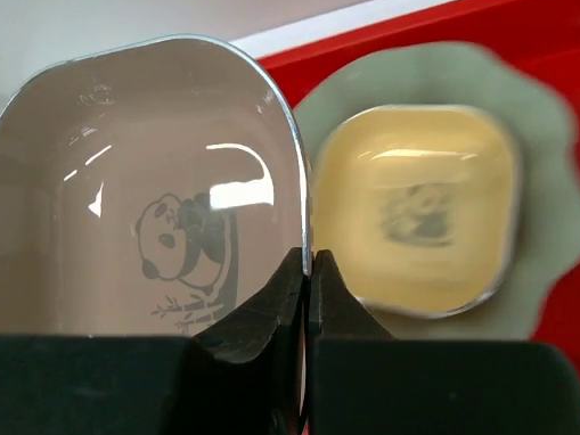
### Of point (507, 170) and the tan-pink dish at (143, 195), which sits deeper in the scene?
Point (507, 170).

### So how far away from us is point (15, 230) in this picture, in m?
~0.187 m.

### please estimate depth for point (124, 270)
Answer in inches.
~7.3 in.

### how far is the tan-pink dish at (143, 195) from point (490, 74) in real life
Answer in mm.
~228 mm.

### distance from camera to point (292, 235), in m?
~0.158 m.

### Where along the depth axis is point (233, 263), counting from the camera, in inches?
~6.5 in.

